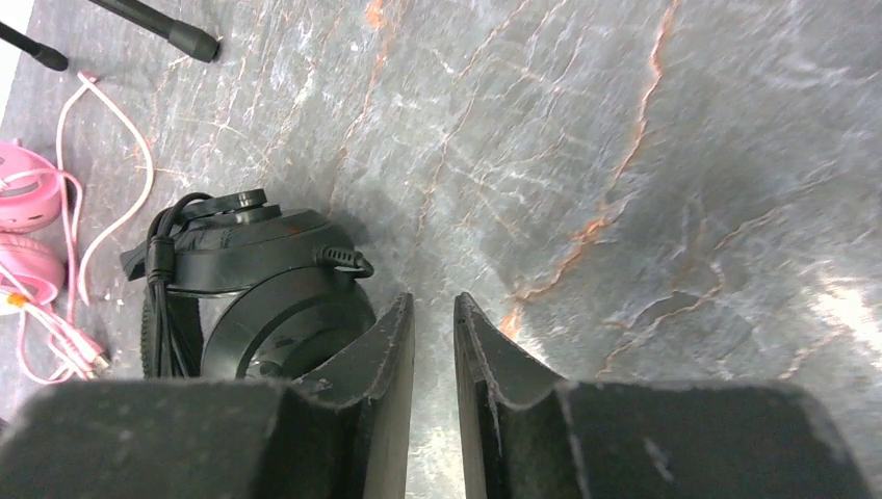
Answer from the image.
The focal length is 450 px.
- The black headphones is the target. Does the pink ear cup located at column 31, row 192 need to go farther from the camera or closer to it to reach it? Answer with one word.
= closer
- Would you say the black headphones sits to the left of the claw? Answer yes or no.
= yes
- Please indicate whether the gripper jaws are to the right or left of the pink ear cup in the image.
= right
